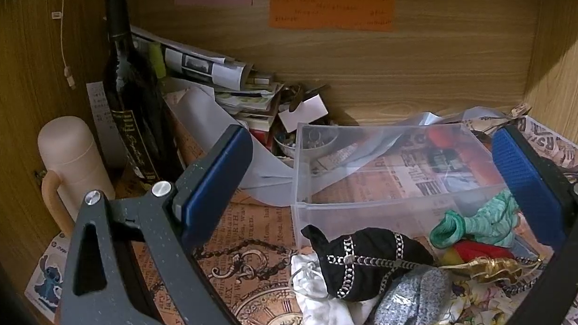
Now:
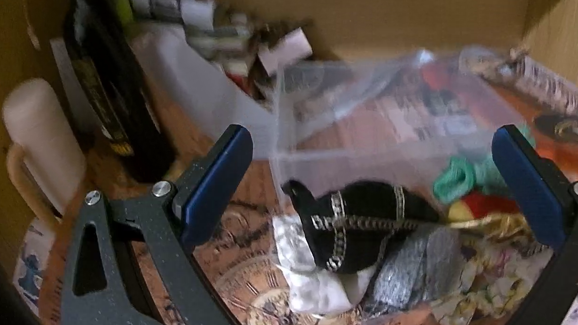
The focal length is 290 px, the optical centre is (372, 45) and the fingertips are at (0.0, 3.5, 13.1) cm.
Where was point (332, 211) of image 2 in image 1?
[344, 251]
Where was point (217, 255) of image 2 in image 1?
[238, 284]
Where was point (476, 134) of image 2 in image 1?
[475, 190]
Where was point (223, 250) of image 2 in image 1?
[244, 280]
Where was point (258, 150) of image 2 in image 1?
[279, 198]
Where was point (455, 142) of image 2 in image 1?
[454, 197]
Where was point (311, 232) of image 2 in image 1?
[326, 266]
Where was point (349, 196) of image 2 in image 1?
[359, 239]
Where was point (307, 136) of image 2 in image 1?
[322, 188]
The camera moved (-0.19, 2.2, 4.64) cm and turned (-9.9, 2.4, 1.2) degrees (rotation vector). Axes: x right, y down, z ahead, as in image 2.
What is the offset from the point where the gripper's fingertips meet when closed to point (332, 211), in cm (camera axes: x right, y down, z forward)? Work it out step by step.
Same point in image 1: (344, 251)
Lens distortion: too large to triangulate
Depth by eye ≈ 15.1 cm
Right of the camera ≈ -2.4 cm
Down from the camera ≈ 9.9 cm
Offset = (right, down, depth) - fingertips = (-2.4, 9.9, 15.1) - (0.0, 3.5, 13.1) = (-2.4, 6.4, 2.0) cm
If I closed now, would that point be between the fingertips? no
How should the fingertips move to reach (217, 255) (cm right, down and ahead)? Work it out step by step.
Same point in image 1: (238, 284)
Lens distortion: too large to triangulate
Depth by eye ≈ 17.2 cm
Right of the camera ≈ -13.3 cm
Down from the camera ≈ 17.9 cm
Offset = (right, down, depth) - fingertips = (-13.3, 17.9, 17.2) - (0.0, 3.5, 13.1) = (-13.3, 14.4, 4.1) cm
If I closed now, would that point be between the fingertips? no
